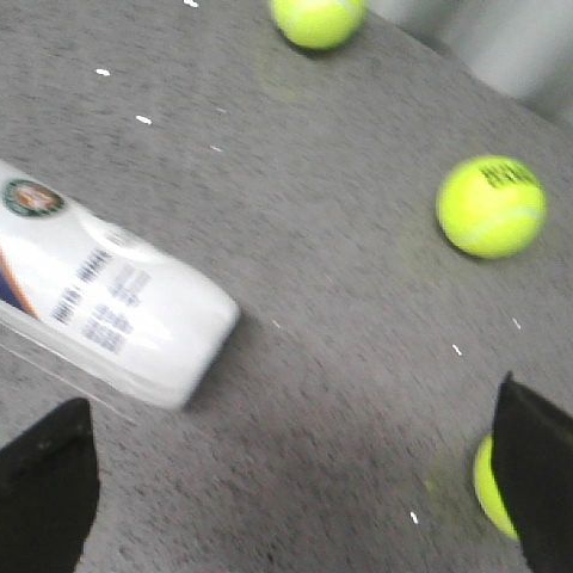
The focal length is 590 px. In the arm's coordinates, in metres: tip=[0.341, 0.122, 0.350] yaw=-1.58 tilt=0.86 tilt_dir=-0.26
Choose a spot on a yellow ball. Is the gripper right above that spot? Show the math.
Yellow ball: at (491, 203)
Where the gripper would land: (180, 520)
Error right in the image ≈ 0.176 m
Error up in the image ≈ 0.182 m
Image right, in the arm's axes = (cos(yaw), sin(yaw)) = (cos(-1.58), sin(-1.58)) = (-0.009, -1.000)
Image up, in the arm's axes = (-sin(yaw), cos(yaw)) = (1.000, -0.009)
Move = error right * image right + error up * image up = 0.176 * (-0.009, -1.000) + 0.182 * (1.000, -0.009) = (0.180, -0.178) m
Goal = tip + move = (0.341, 0.122) + (0.180, -0.178) = (0.521, -0.056) m
Distance to move = sqrt(0.180^2 + (-0.178)^2) = 0.253 m
Lined up (within 0.02 m)? 0.253 >= 0.02, so no
